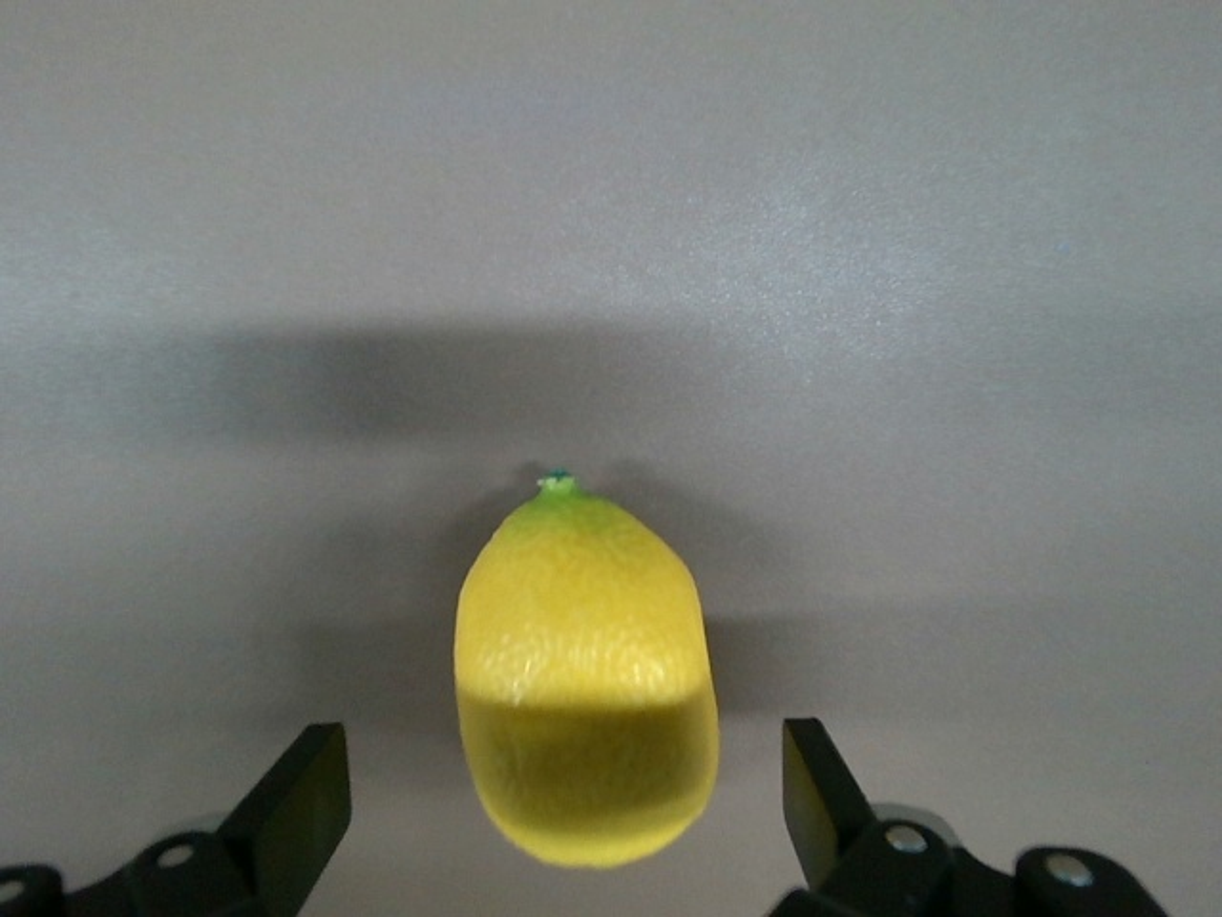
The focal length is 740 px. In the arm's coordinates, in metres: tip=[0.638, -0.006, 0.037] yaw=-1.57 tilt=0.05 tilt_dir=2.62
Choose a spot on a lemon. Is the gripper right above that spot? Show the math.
Lemon: at (583, 679)
Spot straight below the gripper: (567, 730)
Error right in the picture ≈ 0.005 m
Error up in the picture ≈ 0.022 m
Picture right, in the arm's axes = (cos(yaw), sin(yaw)) = (cos(-1.57), sin(-1.57)) = (0.001, -1.000)
Picture up, in the arm's axes = (-sin(yaw), cos(yaw)) = (1.000, 0.001)
Move = error right × picture right + error up × picture up = 0.005 × (0.001, -1.000) + 0.022 × (1.000, 0.001) = (0.022, -0.005) m
Target = tip + move = (0.638, -0.006) + (0.022, -0.005) = (0.660, -0.011) m
Length of the move = √(0.022² + (-0.005)²) = 0.023 m
Lined up (within 0.02 m)? 0.023 ≥ 0.02, so no
